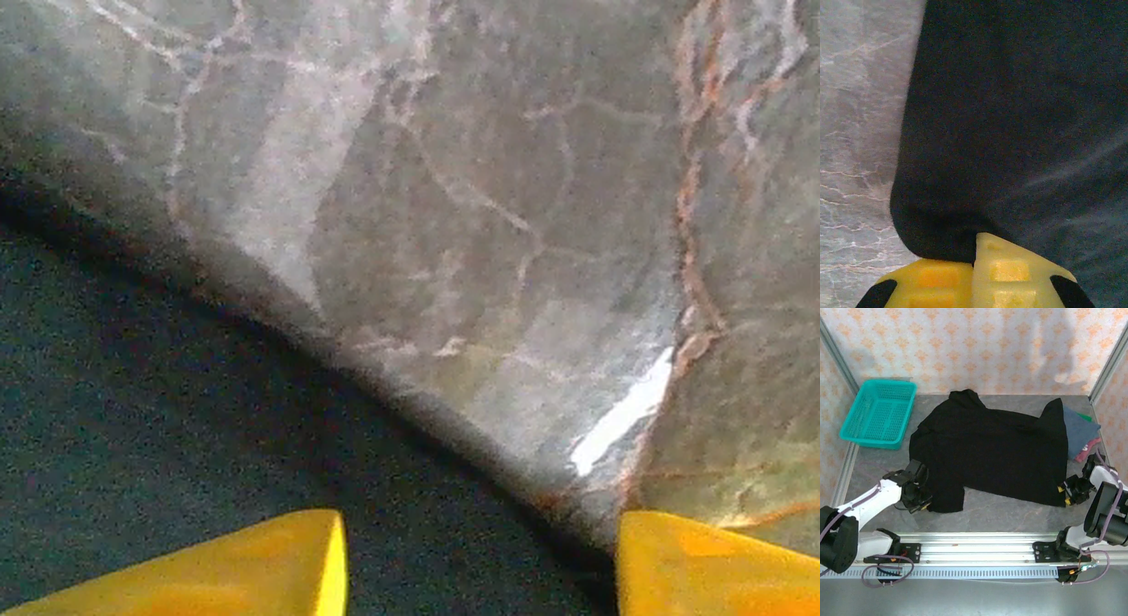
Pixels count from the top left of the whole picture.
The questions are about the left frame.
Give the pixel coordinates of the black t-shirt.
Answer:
(71,425)

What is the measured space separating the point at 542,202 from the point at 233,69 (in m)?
0.032

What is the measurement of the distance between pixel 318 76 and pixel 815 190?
4.6 cm

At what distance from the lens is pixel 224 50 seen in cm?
6.8

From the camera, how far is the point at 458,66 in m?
0.062

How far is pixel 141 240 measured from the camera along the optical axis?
86 millimetres

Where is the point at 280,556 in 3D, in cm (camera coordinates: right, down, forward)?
(-1.4, 2.7, 8.0)

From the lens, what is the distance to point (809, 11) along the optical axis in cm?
5.1

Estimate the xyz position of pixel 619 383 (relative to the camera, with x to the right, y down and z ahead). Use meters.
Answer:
(0.023, 0.008, 0.077)

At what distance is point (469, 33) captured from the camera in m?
0.060

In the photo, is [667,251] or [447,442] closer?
[667,251]

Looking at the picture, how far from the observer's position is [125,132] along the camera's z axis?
77 millimetres

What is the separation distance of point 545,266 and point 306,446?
0.035 meters

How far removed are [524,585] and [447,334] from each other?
0.035 m

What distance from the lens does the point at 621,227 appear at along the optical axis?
66mm

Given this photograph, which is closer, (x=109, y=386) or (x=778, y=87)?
(x=778, y=87)

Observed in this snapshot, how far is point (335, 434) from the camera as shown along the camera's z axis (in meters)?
0.086
